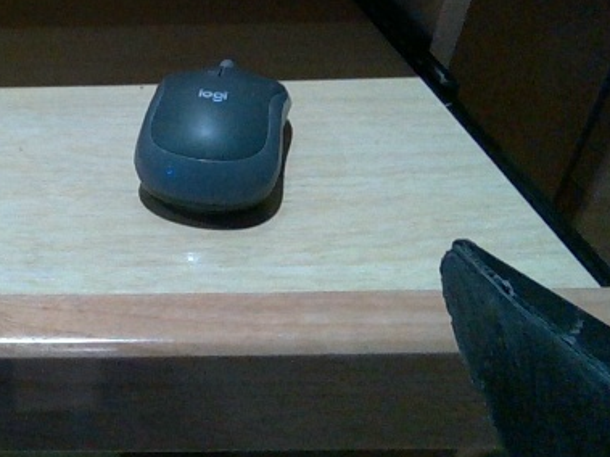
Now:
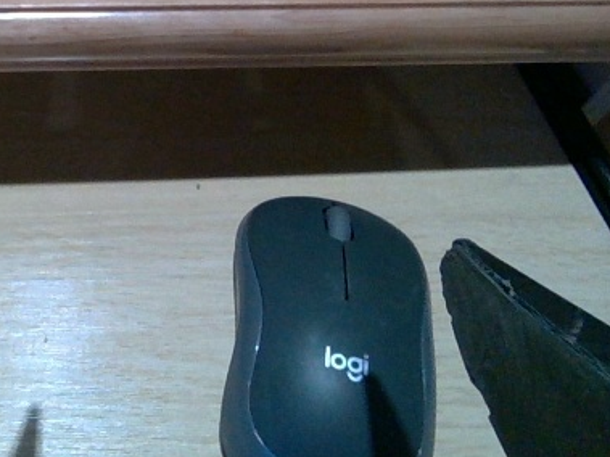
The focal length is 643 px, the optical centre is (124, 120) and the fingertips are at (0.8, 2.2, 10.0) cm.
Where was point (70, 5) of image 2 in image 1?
out of view
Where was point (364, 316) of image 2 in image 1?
[229, 80]
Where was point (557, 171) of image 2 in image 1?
[406, 79]
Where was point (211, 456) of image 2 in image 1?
[132, 197]
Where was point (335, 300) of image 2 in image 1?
[211, 75]
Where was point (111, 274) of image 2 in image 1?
[72, 123]
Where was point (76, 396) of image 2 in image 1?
[39, 171]
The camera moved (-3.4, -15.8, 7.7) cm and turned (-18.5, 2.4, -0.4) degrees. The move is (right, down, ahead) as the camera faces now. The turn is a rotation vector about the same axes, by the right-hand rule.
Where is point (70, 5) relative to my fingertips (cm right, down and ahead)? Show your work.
In image 1: out of view, so can't triangulate
Depth ≈ 19.2 cm
Right of the camera = (x − centre x) × depth / focal length = (70 − 124) × 19.2 / 643 = -1.6 cm
Down from the camera = (y − centre y) × depth / focal length = (5 − 120) × 19.2 / 643 = -3.4 cm
Offset = (right, down, depth) − fingertips = (-1.6, -3.4, 19.2) − (0.8, 2.2, 10.0) = (-2.4, -5.6, 9.2) cm
Between the fingers? no
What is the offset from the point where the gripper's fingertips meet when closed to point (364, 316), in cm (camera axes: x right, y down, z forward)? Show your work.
In image 1: (229, 80)
Lens distortion: small
Without the rotation = (229, 80) rotated by (18.5, -2.4, 0.4) degrees = (209, -139)
Shift in y = -139 − 316 = -455 px
Pixels from centre = -139 − 120 = -259 px
Depth = (focal length × move down − pixels from centre × move ahead) / shift = (643 × (-15.8) − (-259) × 7.7) / (-455) = (-10159.4 − (-1994.3)) / (-455) = -8165.1 / (-455) = 17.9 cm
Right of the camera = (x − centre x) × depth / focal length = (364 − 124) × 17.9 / 643 = 6.7 cm
Down from the camera = (y − centre y) × depth / focal length = (316 − 120) × 17.9 / 643 = 5.5 cm
Offset = (right, down, depth) − fingertips = (6.7, 5.5, 17.9) − (0.8, 2.2, 10.0) = (5.9, 3.3, 7.9) cm
Between the fingers? no
